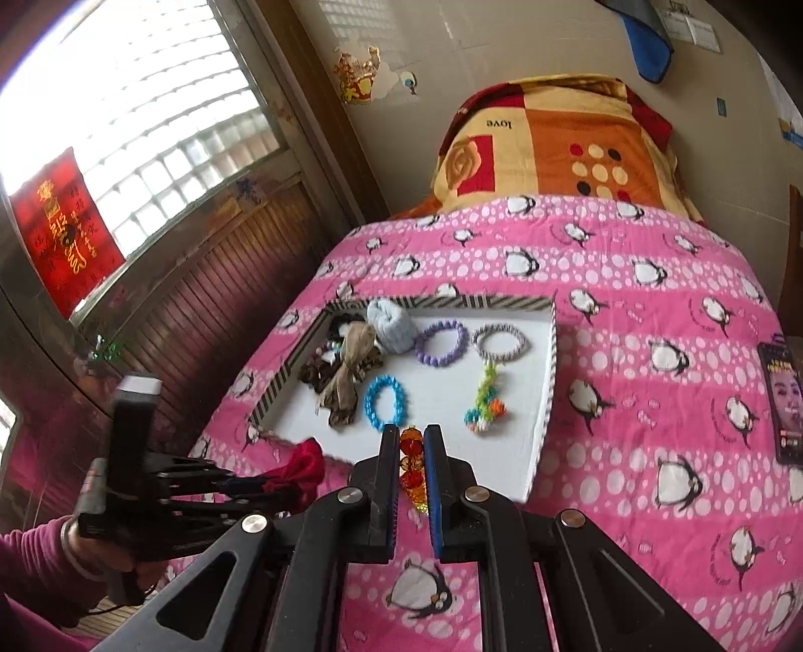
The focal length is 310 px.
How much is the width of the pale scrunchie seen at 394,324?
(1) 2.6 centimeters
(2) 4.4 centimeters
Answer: 2
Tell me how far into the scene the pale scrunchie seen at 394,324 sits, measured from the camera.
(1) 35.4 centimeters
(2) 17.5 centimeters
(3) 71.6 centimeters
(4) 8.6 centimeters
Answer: 1
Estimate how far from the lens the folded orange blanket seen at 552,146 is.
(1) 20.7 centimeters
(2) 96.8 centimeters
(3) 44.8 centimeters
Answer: 3
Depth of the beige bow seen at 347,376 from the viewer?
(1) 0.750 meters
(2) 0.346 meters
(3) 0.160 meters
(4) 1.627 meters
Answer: 2
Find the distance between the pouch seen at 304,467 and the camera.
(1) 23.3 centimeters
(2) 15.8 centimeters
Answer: 1
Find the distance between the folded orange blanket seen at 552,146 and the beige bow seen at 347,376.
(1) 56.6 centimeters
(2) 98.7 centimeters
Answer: 1
